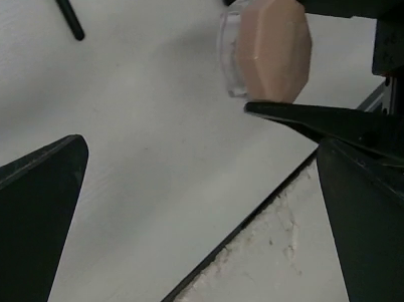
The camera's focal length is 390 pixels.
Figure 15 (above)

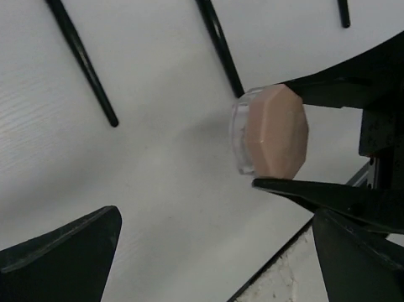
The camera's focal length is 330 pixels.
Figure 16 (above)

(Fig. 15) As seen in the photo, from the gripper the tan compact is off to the right.
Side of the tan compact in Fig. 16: right.
